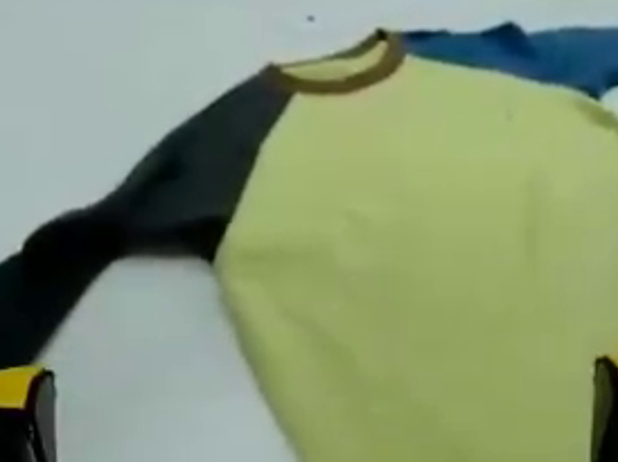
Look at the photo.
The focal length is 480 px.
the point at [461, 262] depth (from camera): 274 mm
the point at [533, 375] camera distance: 227 mm
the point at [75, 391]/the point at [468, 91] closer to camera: the point at [75, 391]
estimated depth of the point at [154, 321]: 262 mm
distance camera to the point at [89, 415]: 225 mm
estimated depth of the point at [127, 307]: 268 mm
